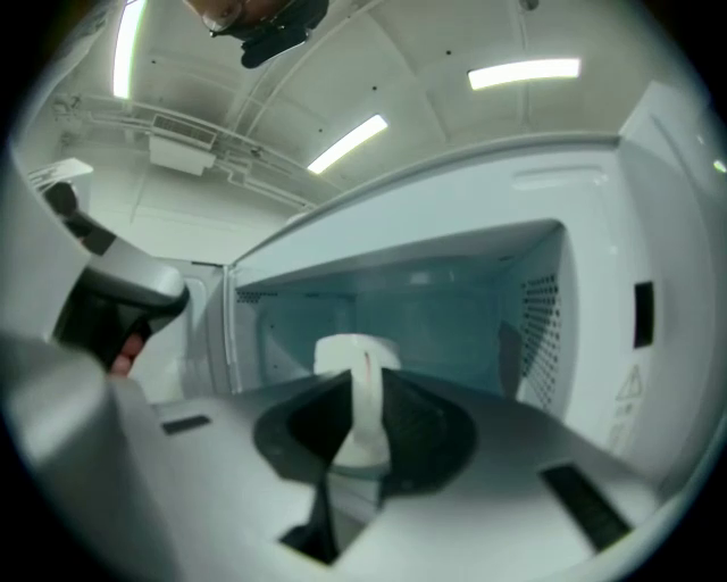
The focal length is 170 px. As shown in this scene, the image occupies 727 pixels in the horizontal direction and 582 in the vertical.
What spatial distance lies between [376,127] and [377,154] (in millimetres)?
1580

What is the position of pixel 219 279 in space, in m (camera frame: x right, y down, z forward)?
(-0.179, -0.009, 0.171)

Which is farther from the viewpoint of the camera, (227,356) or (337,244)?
(227,356)

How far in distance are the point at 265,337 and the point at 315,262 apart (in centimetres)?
18.4

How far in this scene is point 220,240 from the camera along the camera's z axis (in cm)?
219.0

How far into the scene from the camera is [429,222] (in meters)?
0.062

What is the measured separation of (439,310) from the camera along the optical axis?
0.296 m

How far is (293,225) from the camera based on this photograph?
0.356 feet

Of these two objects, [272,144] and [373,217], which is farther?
[272,144]

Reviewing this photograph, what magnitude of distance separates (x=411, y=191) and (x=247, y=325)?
0.232 m

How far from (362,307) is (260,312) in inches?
8.67

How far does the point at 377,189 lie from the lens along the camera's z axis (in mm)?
74

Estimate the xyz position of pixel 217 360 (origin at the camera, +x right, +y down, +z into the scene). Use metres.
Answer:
(-0.179, 0.089, 0.158)

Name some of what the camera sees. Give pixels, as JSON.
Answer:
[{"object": "white cup", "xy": [356, 356]}]

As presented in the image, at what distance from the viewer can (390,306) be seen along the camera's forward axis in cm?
35.0

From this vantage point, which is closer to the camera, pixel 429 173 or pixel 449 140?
pixel 429 173

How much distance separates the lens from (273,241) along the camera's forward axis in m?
0.125

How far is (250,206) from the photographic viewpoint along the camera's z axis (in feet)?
8.501
